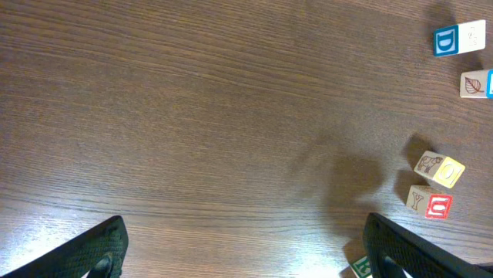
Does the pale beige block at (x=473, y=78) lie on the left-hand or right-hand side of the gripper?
right
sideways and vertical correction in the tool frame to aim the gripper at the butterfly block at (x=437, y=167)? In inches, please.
8.7 inches right / 3.3 inches down
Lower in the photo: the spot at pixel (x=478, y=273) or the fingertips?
the spot at pixel (x=478, y=273)
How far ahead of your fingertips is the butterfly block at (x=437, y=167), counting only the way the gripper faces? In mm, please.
roughly 175 millimetres
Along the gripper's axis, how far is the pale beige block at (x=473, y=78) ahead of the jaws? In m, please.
roughly 0.217 metres
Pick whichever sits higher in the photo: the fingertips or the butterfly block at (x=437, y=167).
the butterfly block at (x=437, y=167)
